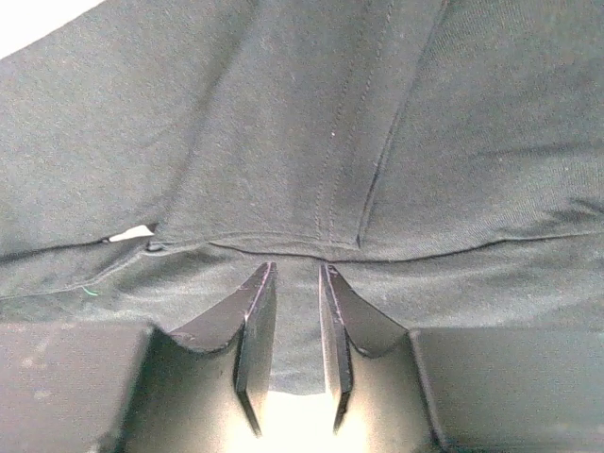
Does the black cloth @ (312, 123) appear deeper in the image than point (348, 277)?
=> No.
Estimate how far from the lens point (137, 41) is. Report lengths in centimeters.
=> 16 centimeters.
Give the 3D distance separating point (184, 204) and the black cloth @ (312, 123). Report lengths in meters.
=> 0.09 meters.
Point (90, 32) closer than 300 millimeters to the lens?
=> Yes.
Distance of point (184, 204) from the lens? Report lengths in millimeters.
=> 200 millimeters.
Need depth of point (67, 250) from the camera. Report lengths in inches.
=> 10 inches.
